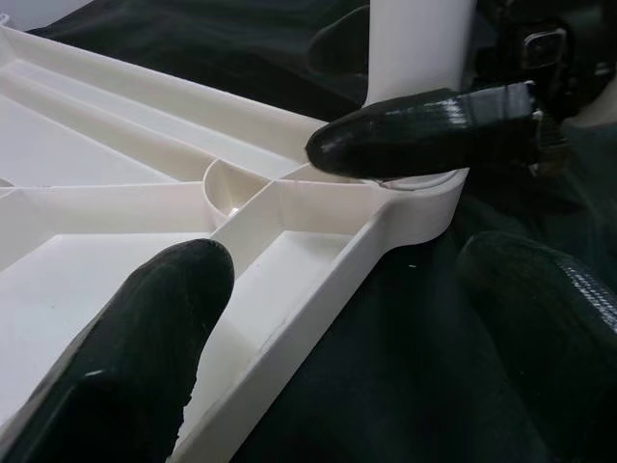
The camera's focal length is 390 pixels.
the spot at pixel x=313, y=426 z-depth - 133 mm
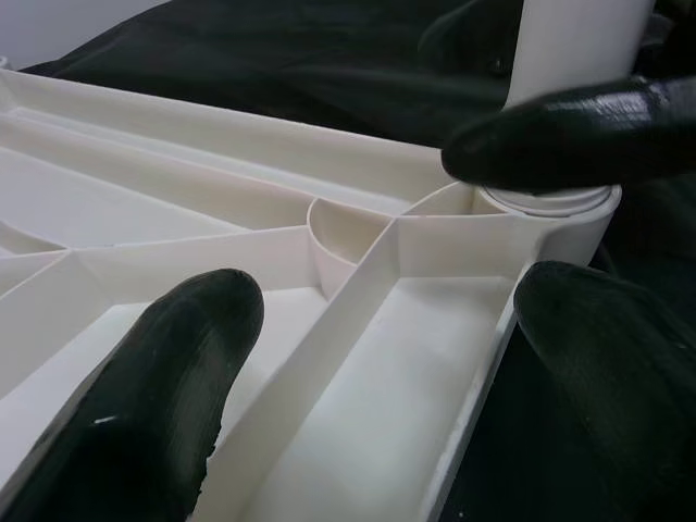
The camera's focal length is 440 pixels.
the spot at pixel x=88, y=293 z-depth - 188 mm
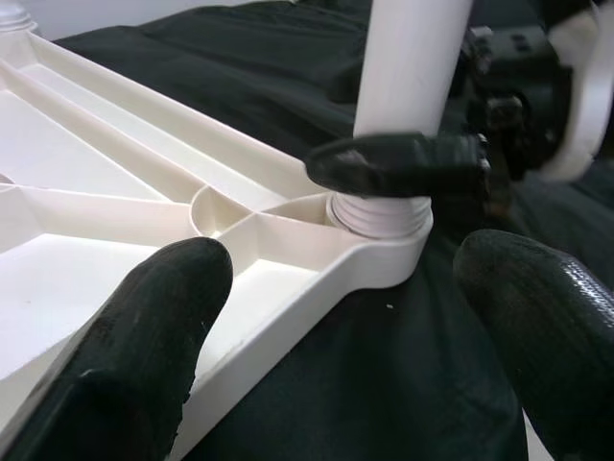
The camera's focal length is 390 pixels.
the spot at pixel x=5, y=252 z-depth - 199 mm
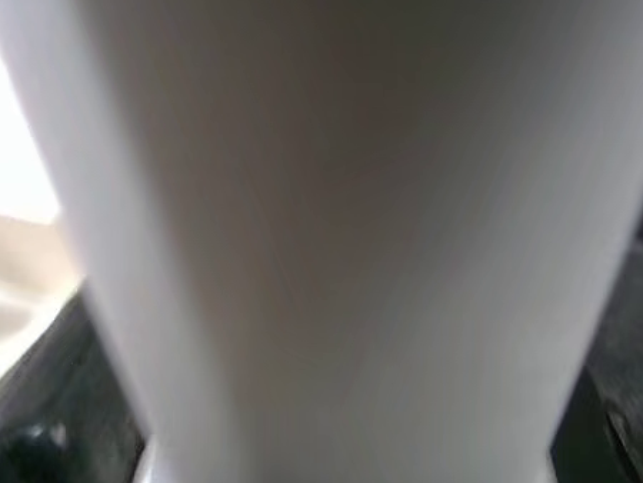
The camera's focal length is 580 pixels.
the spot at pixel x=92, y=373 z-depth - 65 mm
